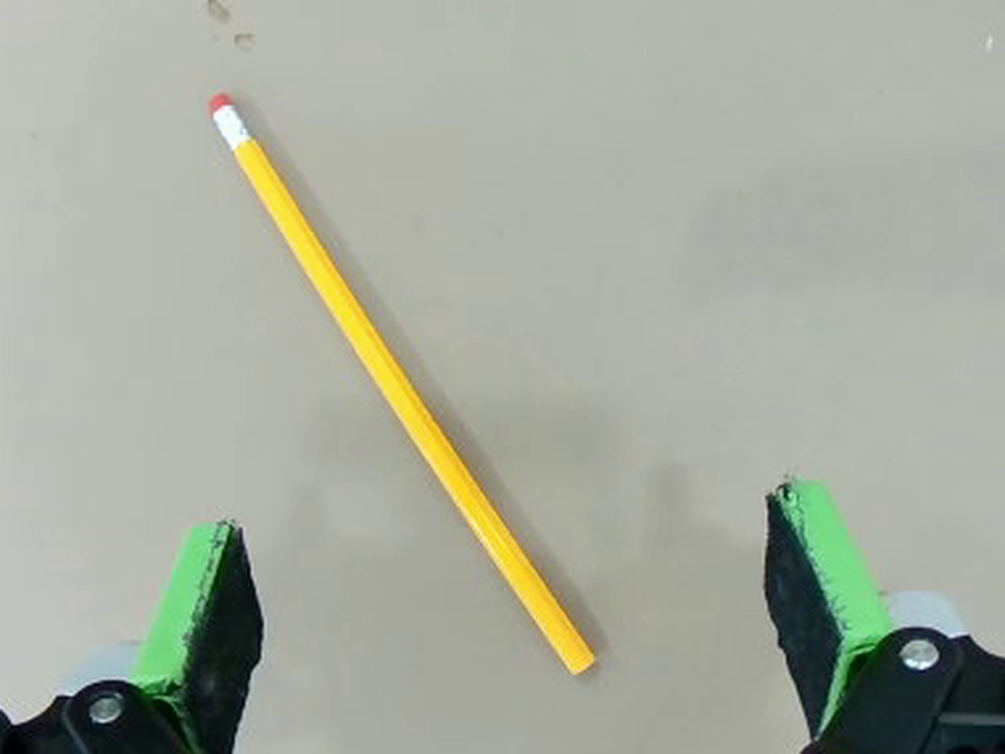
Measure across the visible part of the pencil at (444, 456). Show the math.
Physical size ≈ 18.6 cm
Edges: (211, 100), (585, 671)
Size in pixels = √((585 − 211)² + (671 − 100)²) = 683 px
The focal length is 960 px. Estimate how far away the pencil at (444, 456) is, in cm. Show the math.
Depth = focal length × physical size / size in pixels = 960 × 18.6 / 683 = 26.1 cm
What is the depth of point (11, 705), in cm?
26.1
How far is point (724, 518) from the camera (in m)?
0.235
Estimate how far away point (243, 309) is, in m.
0.261
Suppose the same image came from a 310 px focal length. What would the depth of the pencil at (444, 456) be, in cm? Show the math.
Depth = focal length × physical size / size in pixels = 310 × 18.6 / 683 = 8.4 cm
